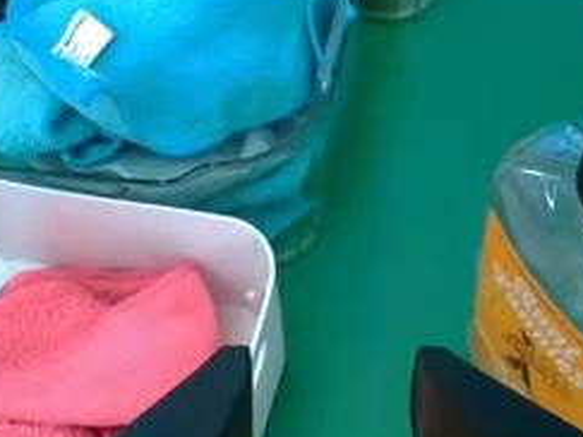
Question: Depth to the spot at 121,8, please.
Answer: 327 mm

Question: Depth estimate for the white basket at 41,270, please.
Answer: 373 mm

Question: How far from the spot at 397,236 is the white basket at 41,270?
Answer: 174 mm

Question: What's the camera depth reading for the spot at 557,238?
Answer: 218 mm

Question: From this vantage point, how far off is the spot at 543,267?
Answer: 221 mm

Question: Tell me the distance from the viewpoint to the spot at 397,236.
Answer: 382 mm

